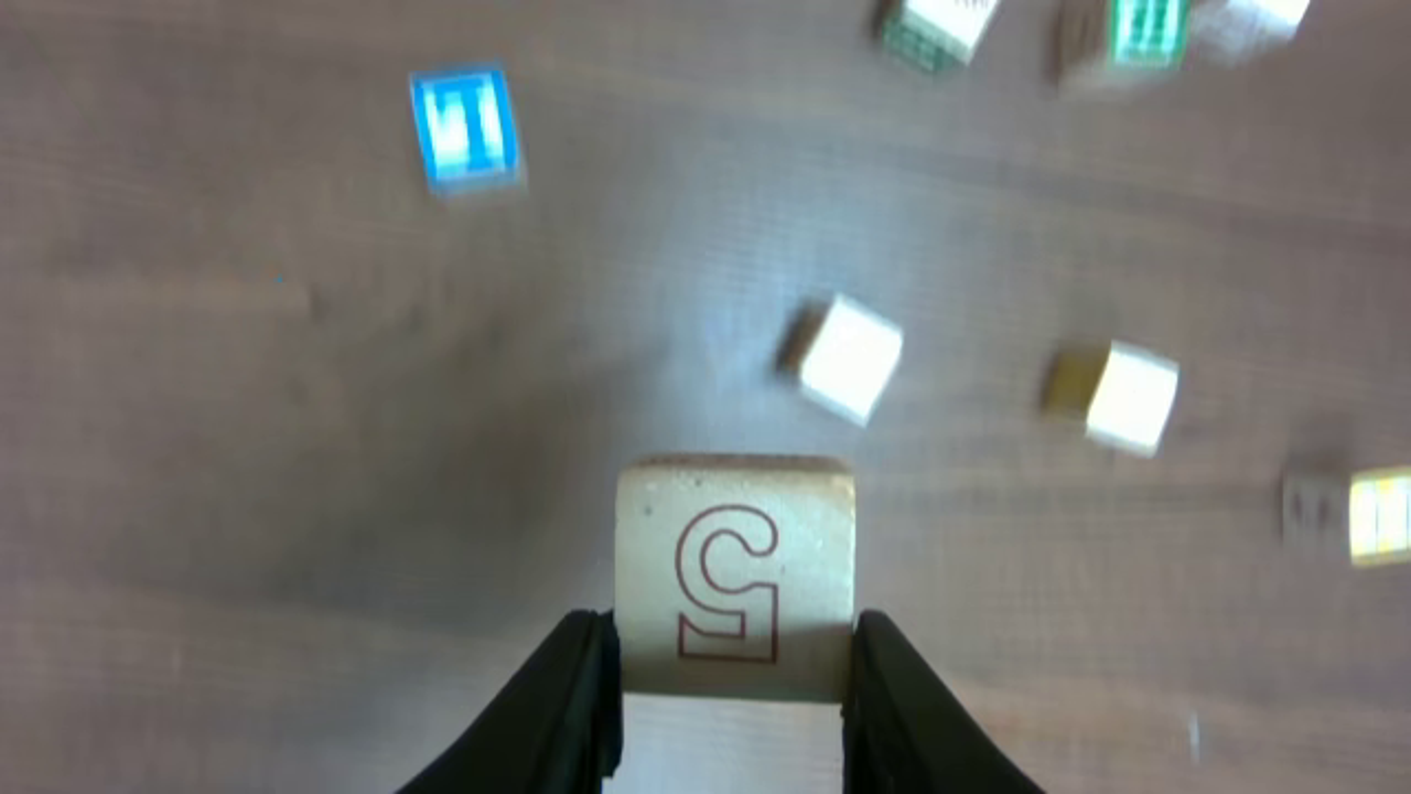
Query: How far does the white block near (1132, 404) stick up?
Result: 27mm
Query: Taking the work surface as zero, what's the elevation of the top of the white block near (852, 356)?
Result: 25mm
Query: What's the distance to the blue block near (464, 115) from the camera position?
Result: 235mm
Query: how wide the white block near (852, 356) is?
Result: 32mm
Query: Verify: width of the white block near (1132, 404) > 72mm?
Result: no
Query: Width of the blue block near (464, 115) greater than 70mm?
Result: no
